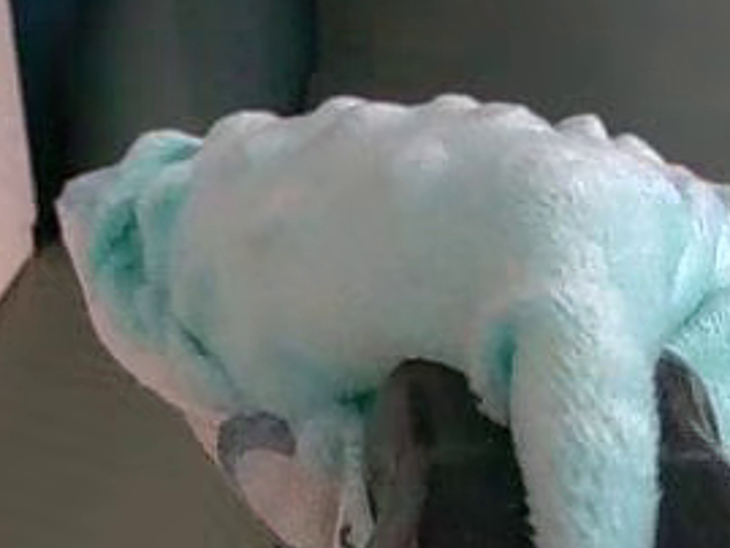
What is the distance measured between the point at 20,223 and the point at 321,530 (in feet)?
2.00

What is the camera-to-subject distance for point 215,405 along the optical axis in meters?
0.14

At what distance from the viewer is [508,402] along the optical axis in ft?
0.24

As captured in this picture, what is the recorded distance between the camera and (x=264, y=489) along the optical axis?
130 millimetres

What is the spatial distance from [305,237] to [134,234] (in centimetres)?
4.3

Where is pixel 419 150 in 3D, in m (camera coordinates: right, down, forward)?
(0.006, -0.012, 0.110)

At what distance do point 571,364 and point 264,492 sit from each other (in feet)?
0.22

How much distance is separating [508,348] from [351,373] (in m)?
0.03

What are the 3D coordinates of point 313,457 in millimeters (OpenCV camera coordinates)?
(-5, 20, 119)

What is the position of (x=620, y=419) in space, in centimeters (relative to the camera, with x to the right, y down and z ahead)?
(1.6, 0.9, 6.8)

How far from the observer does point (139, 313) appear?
0.473 ft

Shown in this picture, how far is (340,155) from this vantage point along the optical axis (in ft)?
0.40

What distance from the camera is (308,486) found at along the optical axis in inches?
4.82

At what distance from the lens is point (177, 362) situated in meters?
0.14

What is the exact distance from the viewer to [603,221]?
0.09 m

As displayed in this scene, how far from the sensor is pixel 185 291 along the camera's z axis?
13.7 cm

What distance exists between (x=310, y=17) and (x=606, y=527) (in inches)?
27.23
